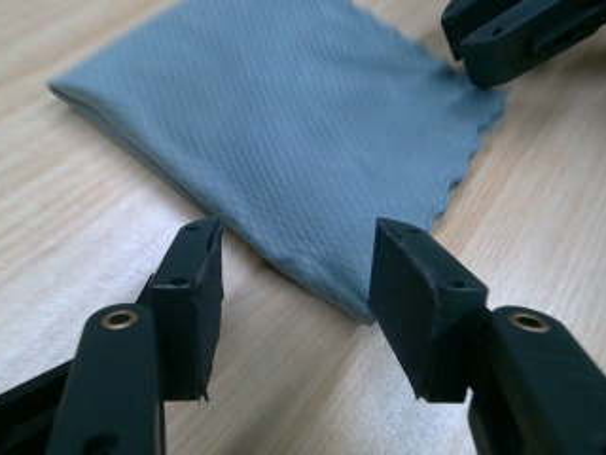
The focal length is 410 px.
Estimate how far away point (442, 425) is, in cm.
10.6
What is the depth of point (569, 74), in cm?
18.0
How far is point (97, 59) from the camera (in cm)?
14.8
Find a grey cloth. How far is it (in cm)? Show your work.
Position in the image: (298, 116)
Edges: (148, 25), (437, 213)
Size in pixels = √((437 − 148)² + (213 − 25)²) = 345 px
Physical size ≈ 12.9 cm
Depth = focal length × physical size / size in pixels = 410 × 12.9 / 345 = 15.3 cm
